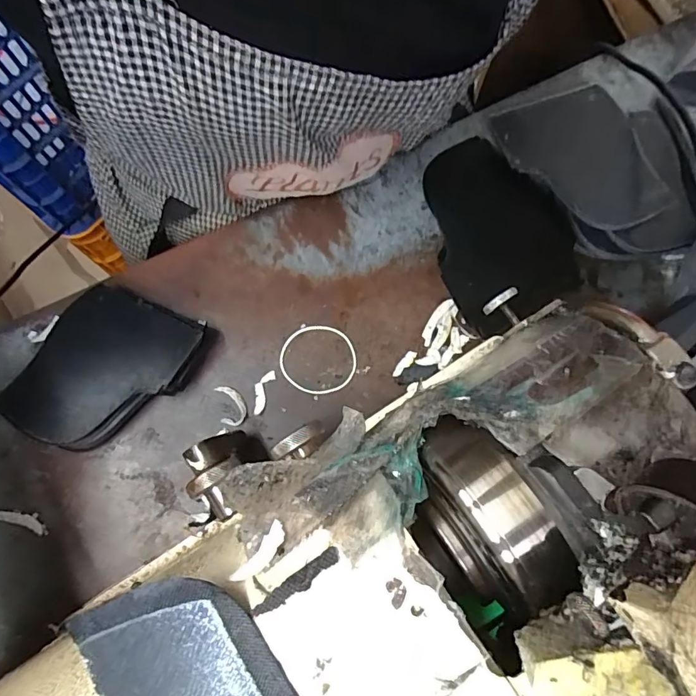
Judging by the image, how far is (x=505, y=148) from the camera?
35.8 cm

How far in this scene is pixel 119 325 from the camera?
32.6 centimetres

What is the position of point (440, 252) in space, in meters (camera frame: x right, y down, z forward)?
(0.069, -0.071, 0.363)

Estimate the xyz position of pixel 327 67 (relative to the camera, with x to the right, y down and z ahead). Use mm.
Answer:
(-9, -121, 214)

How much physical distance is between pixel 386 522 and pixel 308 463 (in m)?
0.050

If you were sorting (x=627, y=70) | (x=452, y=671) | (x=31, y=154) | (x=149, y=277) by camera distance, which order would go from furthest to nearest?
(x=31, y=154), (x=627, y=70), (x=149, y=277), (x=452, y=671)

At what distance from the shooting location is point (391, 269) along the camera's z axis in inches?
14.37

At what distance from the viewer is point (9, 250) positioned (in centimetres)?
108.4

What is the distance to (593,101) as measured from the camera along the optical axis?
14.36 inches

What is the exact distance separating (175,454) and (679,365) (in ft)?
0.990

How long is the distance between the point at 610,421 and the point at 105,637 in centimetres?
21.9

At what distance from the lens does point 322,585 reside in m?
0.180

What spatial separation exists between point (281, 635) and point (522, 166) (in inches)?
13.42

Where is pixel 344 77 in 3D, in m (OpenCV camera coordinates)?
(-0.002, -0.120, 0.220)

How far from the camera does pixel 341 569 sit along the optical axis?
181mm

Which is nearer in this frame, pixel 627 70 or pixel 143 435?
pixel 143 435

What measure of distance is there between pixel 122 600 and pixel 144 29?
0.219 meters

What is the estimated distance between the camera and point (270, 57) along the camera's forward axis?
8.05 inches

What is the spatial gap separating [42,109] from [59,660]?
66.6 centimetres

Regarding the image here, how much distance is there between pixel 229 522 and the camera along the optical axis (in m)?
0.260

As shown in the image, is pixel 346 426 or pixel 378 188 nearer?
pixel 346 426

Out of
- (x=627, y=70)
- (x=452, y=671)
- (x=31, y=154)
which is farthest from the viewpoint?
(x=31, y=154)

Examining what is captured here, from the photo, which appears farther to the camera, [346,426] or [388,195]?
[388,195]
